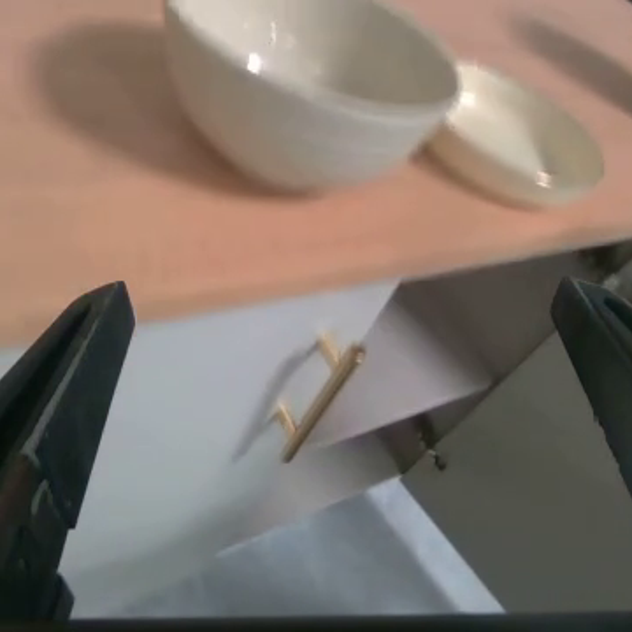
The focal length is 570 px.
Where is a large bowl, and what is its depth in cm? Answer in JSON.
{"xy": [302, 122], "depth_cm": 23.6}
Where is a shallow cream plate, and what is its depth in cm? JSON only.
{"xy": [494, 125], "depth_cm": 42.5}
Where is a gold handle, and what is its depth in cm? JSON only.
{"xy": [346, 360], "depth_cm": 36.7}
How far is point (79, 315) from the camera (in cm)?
11.1
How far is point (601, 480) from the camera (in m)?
0.69
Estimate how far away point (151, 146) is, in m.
0.26
